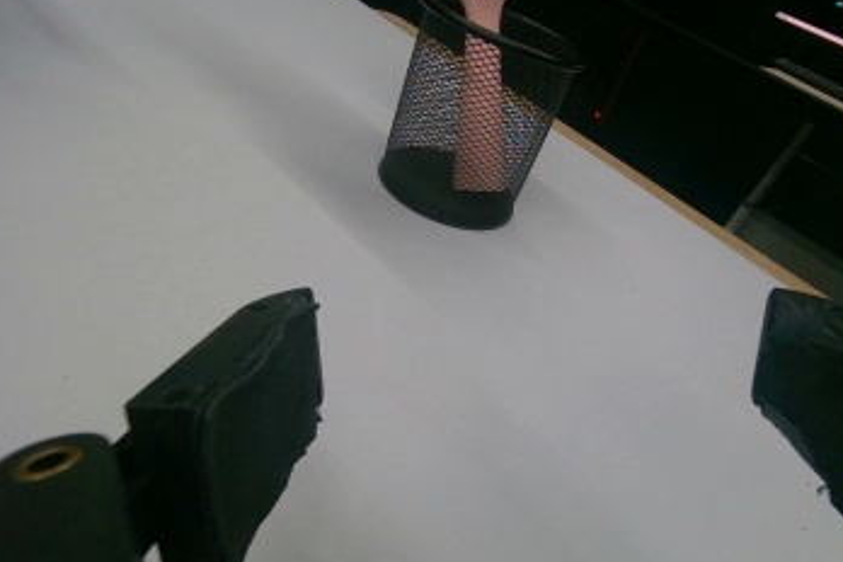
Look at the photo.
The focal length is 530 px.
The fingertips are 7.7cm off the table.
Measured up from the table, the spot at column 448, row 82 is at 7.0cm.
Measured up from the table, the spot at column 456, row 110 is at 6.0cm.
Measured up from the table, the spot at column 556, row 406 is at 0.0cm.
